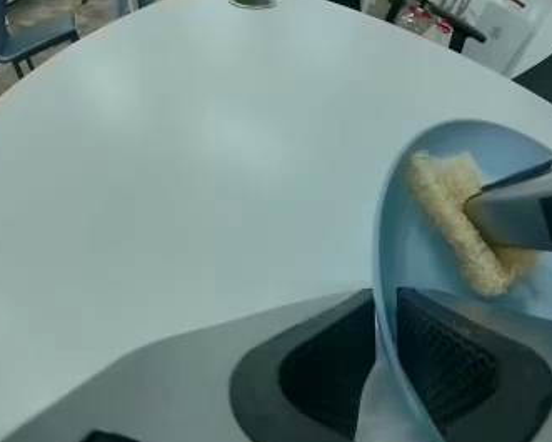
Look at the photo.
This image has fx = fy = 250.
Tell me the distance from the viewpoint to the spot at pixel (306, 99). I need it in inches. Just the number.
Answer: 7.4
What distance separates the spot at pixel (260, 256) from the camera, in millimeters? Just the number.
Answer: 129
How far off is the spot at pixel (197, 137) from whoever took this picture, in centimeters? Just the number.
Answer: 16.5
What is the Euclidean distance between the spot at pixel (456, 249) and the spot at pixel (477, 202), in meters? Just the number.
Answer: 0.035
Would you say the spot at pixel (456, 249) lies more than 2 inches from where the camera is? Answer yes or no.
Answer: Yes.
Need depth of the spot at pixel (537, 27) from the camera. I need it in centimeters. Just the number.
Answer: 50.3
